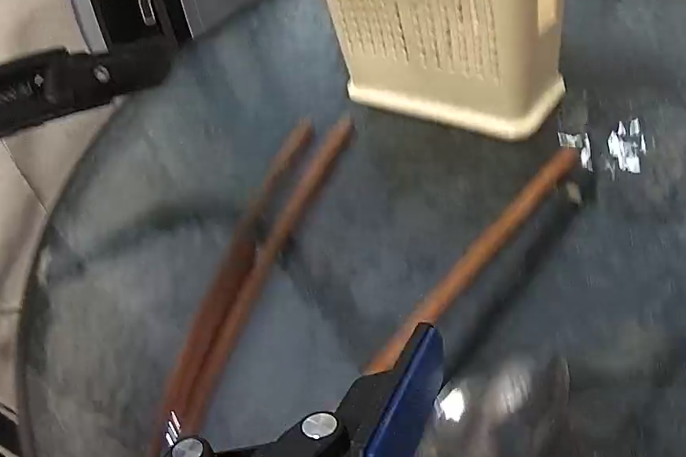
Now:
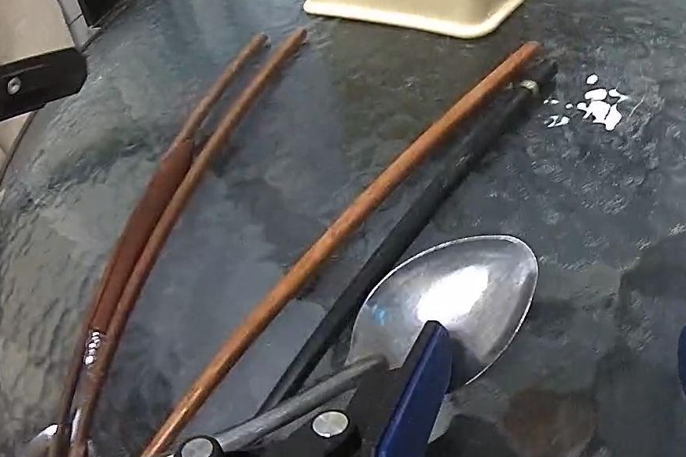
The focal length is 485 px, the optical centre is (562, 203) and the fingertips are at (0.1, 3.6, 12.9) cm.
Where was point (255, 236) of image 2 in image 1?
[326, 333]
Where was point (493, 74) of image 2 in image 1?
[538, 179]
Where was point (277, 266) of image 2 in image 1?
[352, 364]
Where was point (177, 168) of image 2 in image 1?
[244, 256]
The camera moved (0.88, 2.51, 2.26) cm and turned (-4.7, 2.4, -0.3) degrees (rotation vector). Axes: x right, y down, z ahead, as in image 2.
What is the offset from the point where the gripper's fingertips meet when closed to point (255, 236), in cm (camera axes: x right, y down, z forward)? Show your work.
Match in image 1: (326, 333)
Lens distortion: too large to triangulate
Depth by eye ≈ 14.8 cm
Right of the camera ≈ -11.0 cm
Down from the camera ≈ 1.2 cm
Offset = (right, down, depth) − fingertips = (-11.0, 1.2, 14.8) − (0.1, 3.6, 12.9) = (-11.1, -2.4, 1.9) cm
If I closed now, would that point be between the fingertips? no
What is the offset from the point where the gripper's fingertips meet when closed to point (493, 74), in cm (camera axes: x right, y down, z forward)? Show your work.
Match in image 1: (538, 179)
Lens distortion: small
Without the rotation = (538, 179) rotated by (4.7, -2.4, 0.3) degrees = (518, 139)
Parallax in y = 139 − 74 = 65 px
Pixels from centre = 139 − 203 = -64 px
Depth = (focal length × move down − pixels from centre × move ahead) ÷ parallax = (485 × 2.51 − (-64) × 2.26) ÷ 65 = (1217.35 − (-144.64)) ÷ 65 = 1361.99 ÷ 65 = 21.0 cm
Right of the camera ≈ -3.1 cm
Down from the camera ≈ -5.8 cm
Offset = (right, down, depth) − fingertips = (-3.1, -5.8, 21.0) − (0.1, 3.6, 12.9) = (-3.2, -9.4, 8.1) cm
If I closed now, would that point be between the fingertips? no
